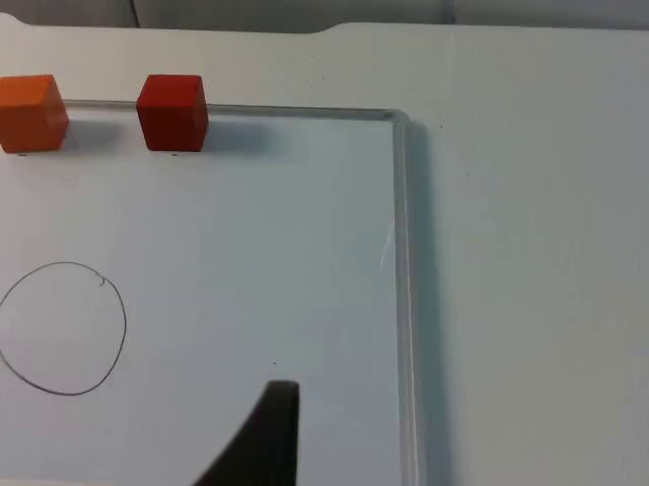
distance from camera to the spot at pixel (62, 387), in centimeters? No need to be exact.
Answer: 41 centimeters
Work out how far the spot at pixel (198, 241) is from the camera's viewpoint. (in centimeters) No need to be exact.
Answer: 50 centimeters
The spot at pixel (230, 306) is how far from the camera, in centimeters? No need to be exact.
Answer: 46 centimeters
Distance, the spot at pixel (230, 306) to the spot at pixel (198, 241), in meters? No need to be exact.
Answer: 0.07 meters
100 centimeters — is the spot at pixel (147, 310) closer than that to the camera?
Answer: yes
